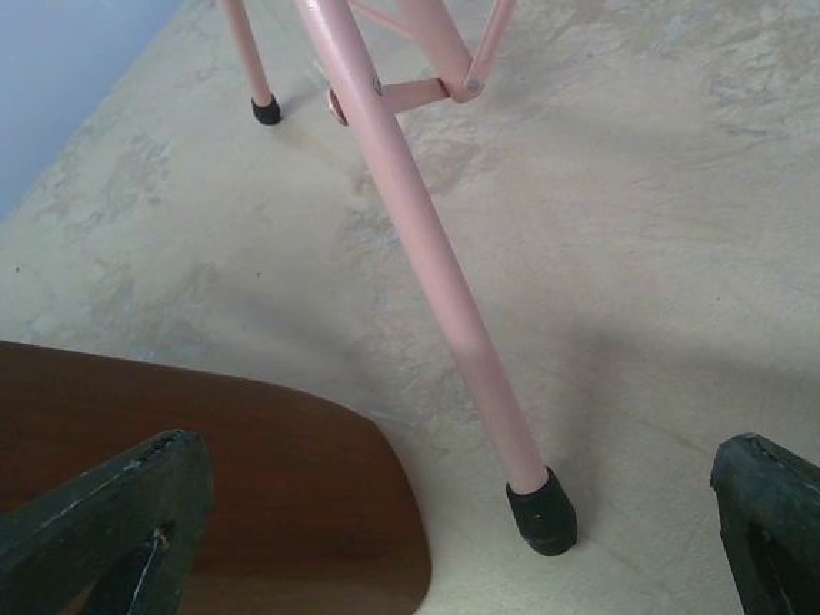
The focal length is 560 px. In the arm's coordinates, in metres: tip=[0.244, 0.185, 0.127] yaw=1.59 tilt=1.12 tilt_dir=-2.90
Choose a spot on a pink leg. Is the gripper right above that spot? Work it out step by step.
Pink leg: pixel (545, 514)
Spot straight below the gripper: (613, 559)
Error right in the picture ≈ -0.015 m
Error up in the picture ≈ 0.010 m
Picture right, in the arm's axes = (cos(yaw), sin(yaw)) = (cos(1.59), sin(1.59)) = (-0.019, 1.000)
Picture up, in the arm's axes = (-sin(yaw), cos(yaw)) = (-1.000, -0.019)
Move = error right × picture right + error up × picture up = -0.015 × (-0.019, 1.000) + 0.010 × (-1.000, -0.019) = (-0.010, -0.015) m
Goal = tip + move = (0.244, 0.185) + (-0.010, -0.015) = (0.234, 0.170) m
Distance to move = √((-0.010)² + (-0.015)²) = 0.018 m
Lined up (within 0.02 m)? 0.018 < 0.02, so yes
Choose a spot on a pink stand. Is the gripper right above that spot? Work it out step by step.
Pink stand: pixel (363, 104)
Spot straight below the gripper: (613, 559)
Error right in the picture ≈ -0.022 m
Error up in the picture ≈ 0.092 m
Picture right, in the arm's axes = (cos(yaw), sin(yaw)) = (cos(1.59), sin(1.59)) = (-0.019, 1.000)
Picture up, in the arm's axes = (-sin(yaw), cos(yaw)) = (-1.000, -0.019)
Move = error right × picture right + error up × picture up = -0.022 × (-0.019, 1.000) + 0.092 × (-1.000, -0.019) = (-0.092, -0.024) m
Goal = tip + move = (0.244, 0.185) + (-0.092, -0.024) = (0.152, 0.161) m
Distance to move = √((-0.092)² + (-0.024)²) = 0.095 m
Lined up (within 0.02 m)? 0.095 ≥ 0.02, so no
